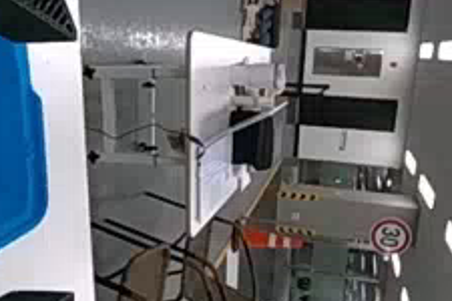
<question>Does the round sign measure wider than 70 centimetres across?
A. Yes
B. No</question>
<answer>B.</answer>
